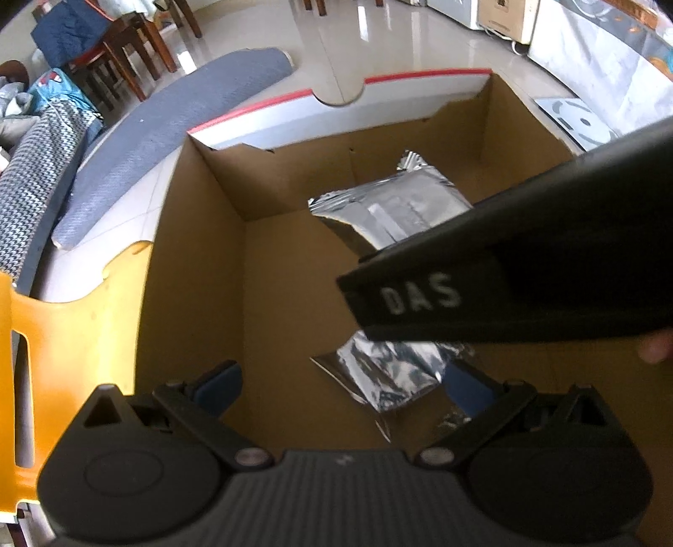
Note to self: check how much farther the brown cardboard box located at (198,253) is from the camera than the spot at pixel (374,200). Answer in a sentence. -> From the camera, the brown cardboard box located at (198,253) is more distant than the spot at pixel (374,200) by 4.6 cm.
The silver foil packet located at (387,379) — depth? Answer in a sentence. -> Measured from the camera, the silver foil packet located at (387,379) is 18.0 cm away.
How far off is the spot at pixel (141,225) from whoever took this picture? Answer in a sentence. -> Relative to the camera, the spot at pixel (141,225) sits at a depth of 71.0 cm.
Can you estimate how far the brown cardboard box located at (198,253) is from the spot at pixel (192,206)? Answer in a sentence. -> The vector from the spot at pixel (192,206) to the brown cardboard box located at (198,253) has a length of 3.3 cm.
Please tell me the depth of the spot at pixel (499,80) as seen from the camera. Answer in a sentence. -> The image puts the spot at pixel (499,80) at a depth of 16.6 cm.
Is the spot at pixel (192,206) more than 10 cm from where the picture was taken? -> yes
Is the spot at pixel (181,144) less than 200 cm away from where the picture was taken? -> yes
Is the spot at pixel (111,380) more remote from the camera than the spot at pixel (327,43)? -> no
